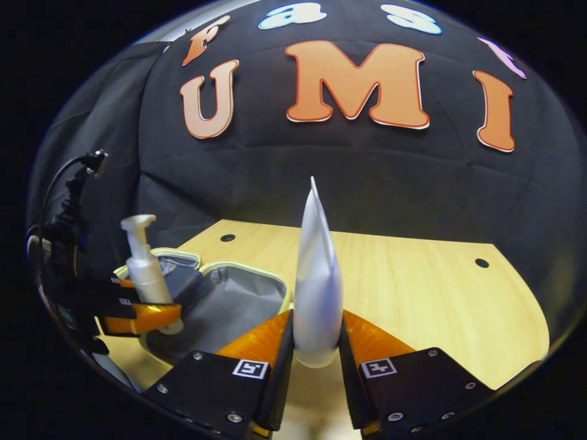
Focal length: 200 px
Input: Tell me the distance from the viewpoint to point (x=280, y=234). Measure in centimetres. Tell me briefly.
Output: About 64.2 cm from the camera.
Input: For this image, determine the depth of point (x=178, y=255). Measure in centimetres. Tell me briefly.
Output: Roughly 43.4 cm from the viewpoint.
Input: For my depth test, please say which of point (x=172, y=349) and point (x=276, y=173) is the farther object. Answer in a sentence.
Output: I'd go with point (x=276, y=173).
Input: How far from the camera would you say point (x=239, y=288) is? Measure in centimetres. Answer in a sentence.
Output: It's about 39.4 cm away.
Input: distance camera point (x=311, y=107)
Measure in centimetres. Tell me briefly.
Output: Estimated at 42.3 cm.
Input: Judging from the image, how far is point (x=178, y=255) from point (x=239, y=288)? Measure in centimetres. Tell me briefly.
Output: Somewhere around 19.2 cm.
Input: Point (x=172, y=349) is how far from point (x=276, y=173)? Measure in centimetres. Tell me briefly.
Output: roughly 56.3 cm
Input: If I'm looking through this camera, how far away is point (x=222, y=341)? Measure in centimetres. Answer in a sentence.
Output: It's about 26.3 cm away.
